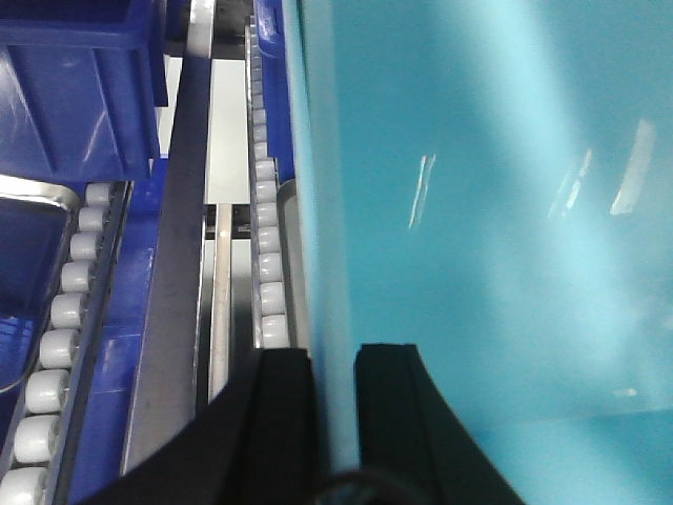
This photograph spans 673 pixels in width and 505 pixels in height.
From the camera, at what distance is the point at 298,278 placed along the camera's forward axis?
1.654 ft

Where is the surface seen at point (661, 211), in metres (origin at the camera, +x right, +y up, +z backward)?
(0.141, 0.007, -0.219)

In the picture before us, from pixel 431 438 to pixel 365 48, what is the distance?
18.6 cm

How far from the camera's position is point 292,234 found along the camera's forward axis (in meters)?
0.558

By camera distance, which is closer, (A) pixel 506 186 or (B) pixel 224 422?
(B) pixel 224 422

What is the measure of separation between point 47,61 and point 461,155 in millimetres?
345

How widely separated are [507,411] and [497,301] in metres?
0.048

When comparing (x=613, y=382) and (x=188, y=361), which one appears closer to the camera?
(x=613, y=382)

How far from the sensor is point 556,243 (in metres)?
0.224

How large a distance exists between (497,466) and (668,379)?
0.077 m

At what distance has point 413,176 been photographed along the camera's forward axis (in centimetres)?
24.3

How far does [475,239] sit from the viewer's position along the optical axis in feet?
0.770

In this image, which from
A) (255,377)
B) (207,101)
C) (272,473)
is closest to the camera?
(272,473)

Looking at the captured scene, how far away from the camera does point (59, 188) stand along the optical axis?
0.533 metres

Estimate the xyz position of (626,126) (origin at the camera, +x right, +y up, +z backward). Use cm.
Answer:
(12.6, 4.3, -21.9)

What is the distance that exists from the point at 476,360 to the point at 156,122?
1.274 feet

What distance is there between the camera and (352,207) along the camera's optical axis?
0.834 feet

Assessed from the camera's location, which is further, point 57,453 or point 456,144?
point 57,453

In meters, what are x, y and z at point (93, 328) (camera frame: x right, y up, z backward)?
(-0.195, -0.084, -0.442)

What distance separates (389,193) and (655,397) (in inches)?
5.47

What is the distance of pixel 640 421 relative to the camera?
21.3cm

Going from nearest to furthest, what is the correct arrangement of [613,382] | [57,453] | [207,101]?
[613,382] → [57,453] → [207,101]

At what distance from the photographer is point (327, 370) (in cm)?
9.9
